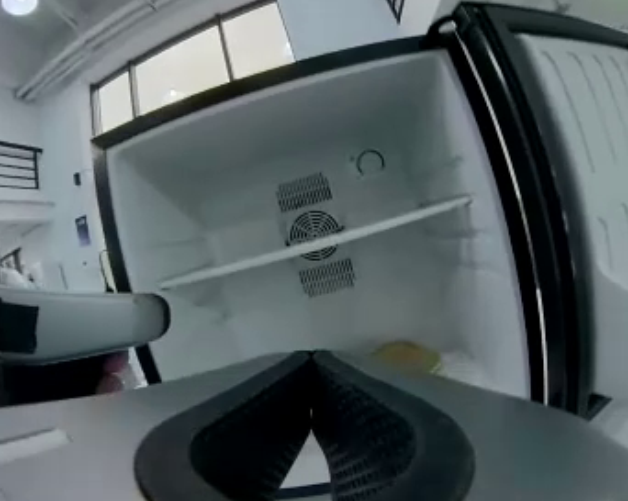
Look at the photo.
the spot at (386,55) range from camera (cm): 22.8
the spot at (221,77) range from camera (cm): 322.1
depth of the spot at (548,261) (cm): 20.2
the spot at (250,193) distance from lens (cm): 44.7
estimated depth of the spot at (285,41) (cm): 300.3
